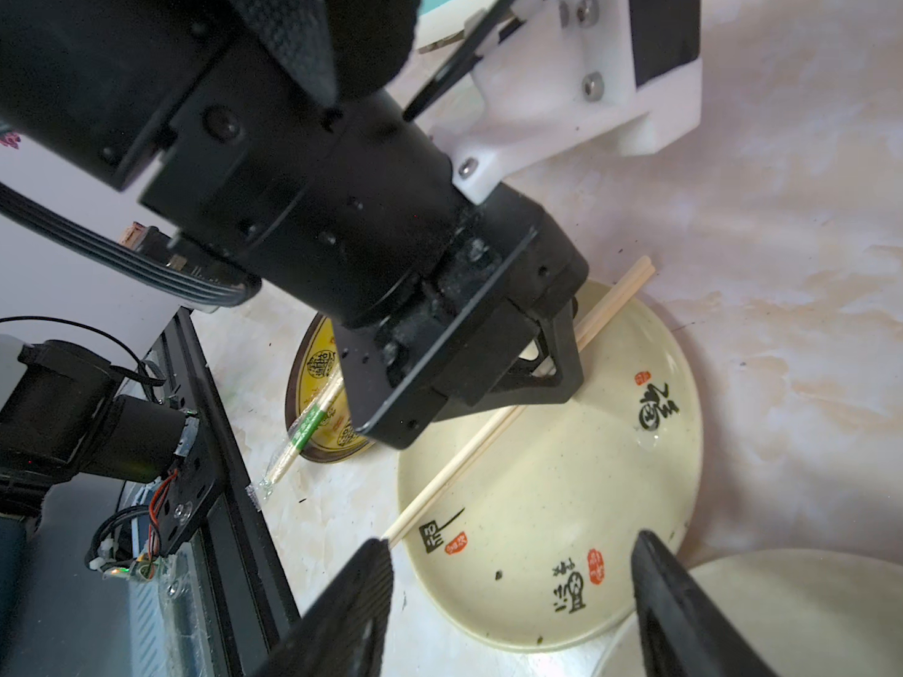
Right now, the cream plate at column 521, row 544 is 92 mm from the gripper tips.
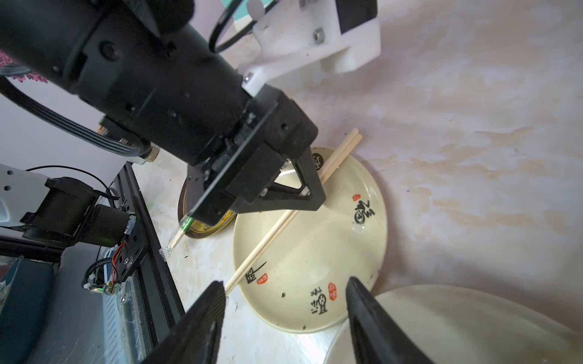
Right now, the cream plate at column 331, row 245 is 88 mm from the gripper tips.
